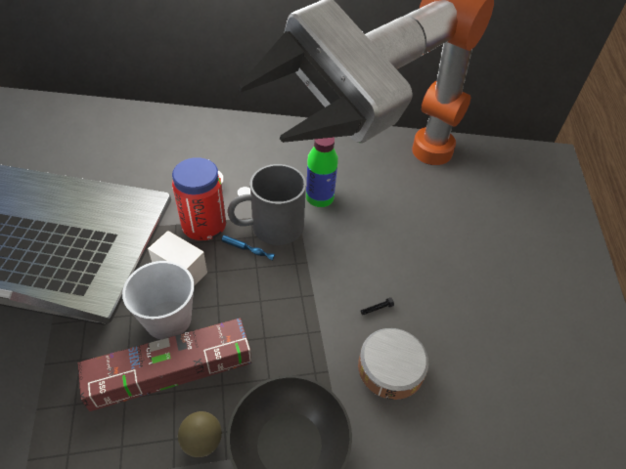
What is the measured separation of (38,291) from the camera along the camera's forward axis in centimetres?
71.6

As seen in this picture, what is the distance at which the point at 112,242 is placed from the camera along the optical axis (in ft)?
2.54

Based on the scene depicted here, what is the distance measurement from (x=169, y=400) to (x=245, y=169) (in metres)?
0.41

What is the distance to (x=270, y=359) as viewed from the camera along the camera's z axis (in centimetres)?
68.1

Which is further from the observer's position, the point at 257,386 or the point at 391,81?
the point at 257,386

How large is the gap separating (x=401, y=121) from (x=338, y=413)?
0.68 m

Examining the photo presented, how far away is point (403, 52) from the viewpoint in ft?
1.64

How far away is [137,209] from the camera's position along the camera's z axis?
0.82 meters

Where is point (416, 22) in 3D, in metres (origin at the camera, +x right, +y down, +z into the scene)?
(0.100, -0.204, 0.509)

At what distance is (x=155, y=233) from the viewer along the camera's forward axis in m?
0.80

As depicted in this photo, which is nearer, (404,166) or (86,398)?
(86,398)

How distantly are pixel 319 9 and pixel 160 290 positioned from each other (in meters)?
0.42

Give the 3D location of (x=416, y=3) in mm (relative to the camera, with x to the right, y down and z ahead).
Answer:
(178, -400, 912)

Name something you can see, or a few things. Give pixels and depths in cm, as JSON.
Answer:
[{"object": "cup", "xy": [160, 298], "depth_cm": 71.8}, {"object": "mug", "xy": [273, 215], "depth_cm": 75.1}]

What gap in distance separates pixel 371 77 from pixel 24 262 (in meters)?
0.57

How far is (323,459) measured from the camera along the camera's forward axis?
59.6 cm

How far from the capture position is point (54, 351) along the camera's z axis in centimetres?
67.5

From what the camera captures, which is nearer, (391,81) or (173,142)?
(391,81)
